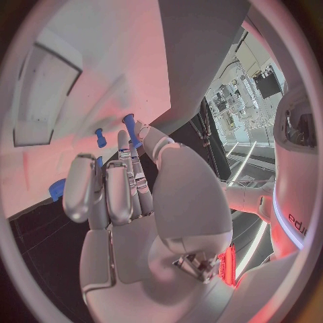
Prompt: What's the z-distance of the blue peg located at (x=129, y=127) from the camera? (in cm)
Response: 13 centimeters

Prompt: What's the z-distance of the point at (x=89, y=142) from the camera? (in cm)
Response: 12 centimeters

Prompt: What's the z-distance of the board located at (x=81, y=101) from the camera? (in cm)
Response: 6 centimeters

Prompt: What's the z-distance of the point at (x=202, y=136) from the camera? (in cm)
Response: 63 centimeters

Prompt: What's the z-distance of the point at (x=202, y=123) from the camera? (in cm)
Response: 63 centimeters

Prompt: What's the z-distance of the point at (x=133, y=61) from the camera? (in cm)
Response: 7 centimeters

